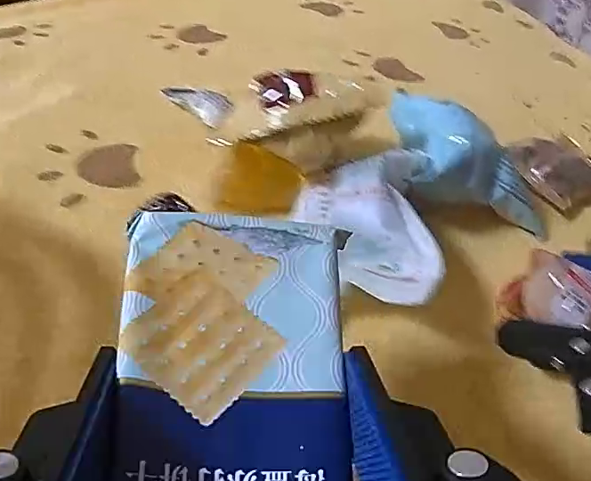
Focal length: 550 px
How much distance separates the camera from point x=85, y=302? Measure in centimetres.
22.5 cm.

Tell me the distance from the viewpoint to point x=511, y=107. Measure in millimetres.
406 mm.

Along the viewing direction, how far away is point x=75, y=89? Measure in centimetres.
35.1 cm.

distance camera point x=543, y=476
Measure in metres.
0.188 m.

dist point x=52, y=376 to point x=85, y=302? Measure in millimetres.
40 mm.

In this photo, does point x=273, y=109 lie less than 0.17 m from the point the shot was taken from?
No.

